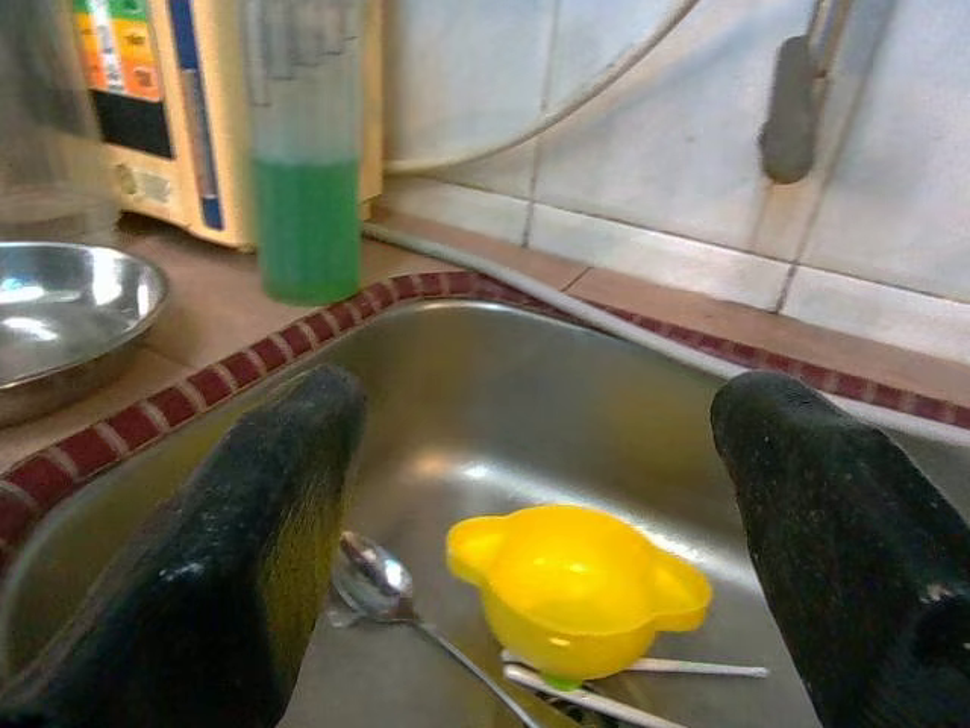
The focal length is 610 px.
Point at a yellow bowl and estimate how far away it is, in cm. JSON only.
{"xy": [581, 592], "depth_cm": 33.3}
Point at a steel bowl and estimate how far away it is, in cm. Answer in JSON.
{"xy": [79, 304], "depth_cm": 31.5}
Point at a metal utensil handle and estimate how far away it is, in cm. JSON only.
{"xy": [426, 628], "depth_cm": 34.8}
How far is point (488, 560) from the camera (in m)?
0.34
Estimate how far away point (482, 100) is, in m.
0.45
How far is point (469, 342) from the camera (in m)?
0.41
